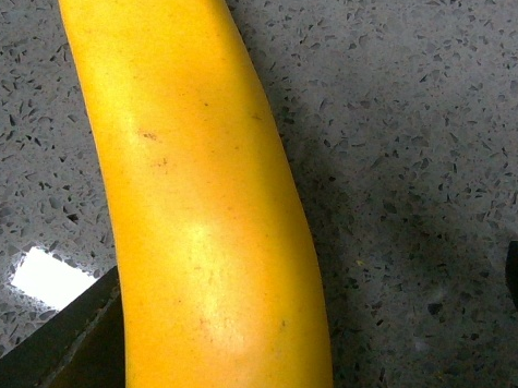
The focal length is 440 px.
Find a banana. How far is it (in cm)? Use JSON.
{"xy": [228, 328], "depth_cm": 6.6}
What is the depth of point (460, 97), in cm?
11.8
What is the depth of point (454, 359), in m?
0.104
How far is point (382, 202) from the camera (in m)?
0.111
